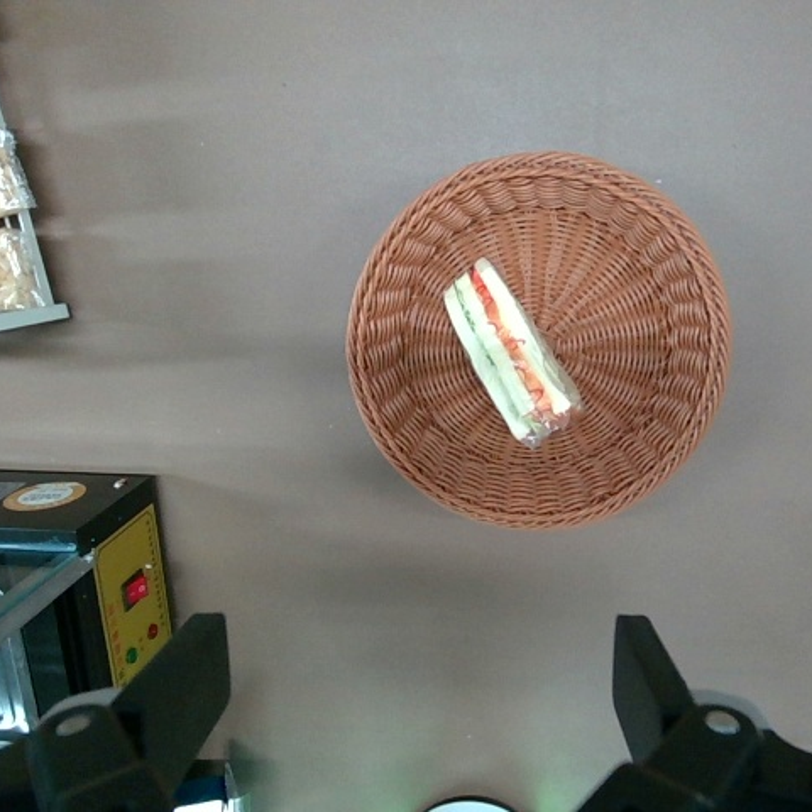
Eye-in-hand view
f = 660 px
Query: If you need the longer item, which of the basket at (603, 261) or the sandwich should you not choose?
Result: the sandwich
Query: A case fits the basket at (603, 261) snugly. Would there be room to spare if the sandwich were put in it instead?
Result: yes
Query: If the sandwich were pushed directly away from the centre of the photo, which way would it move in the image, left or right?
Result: right
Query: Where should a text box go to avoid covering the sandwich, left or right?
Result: left
